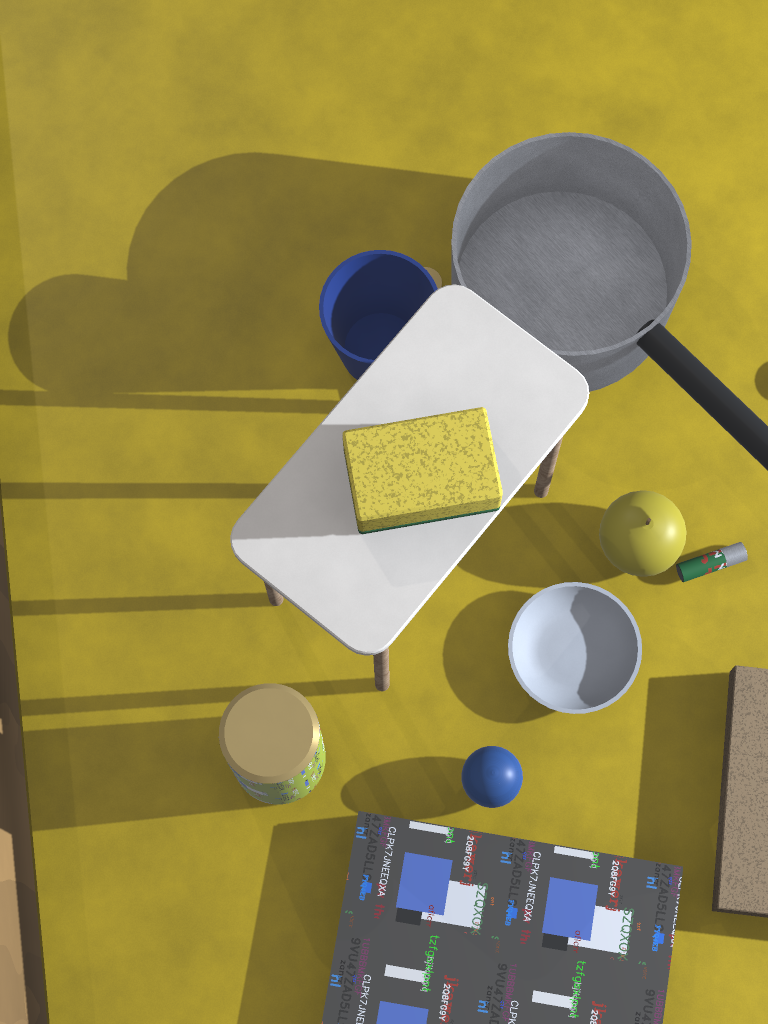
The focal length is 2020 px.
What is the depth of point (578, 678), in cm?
144.5
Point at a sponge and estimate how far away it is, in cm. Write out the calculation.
Location: (422, 470)
Opposite edges: (350, 483), (495, 457)
Size in the image = √((495 − 350)² + (483 − 457)²) = 147 px
True size ≈ 9.0 cm
Depth = focal length × true size / size in the image = 2020 × 9.0 / 147 = 123.7 cm
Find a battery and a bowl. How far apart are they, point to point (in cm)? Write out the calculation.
Battery: at (711, 562), depth ≈ 145.6 cm
Bowl: at (575, 647), depth ≈ 145.1 cm
Difference across the image ≈ 11.6 cm
Depth difference = 145.6 − 145.1 = 0.5 cm
Straight-line distance = √(difference across the image² + depth difference²) = √(11.6² + 0.5²) = 11.6 cm
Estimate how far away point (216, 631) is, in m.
1.460
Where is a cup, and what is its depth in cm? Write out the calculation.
Location: (371, 304)
Opposite edges: (331, 341), (405, 256)
Size in the image = √((405 − 331)² + (341 − 256)²) = 113 px
True size ≈ 8.1 cm
Depth = focal length × true size / size in the image = 2020 × 8.1 / 113 = 144.8 cm
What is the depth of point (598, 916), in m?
1.382
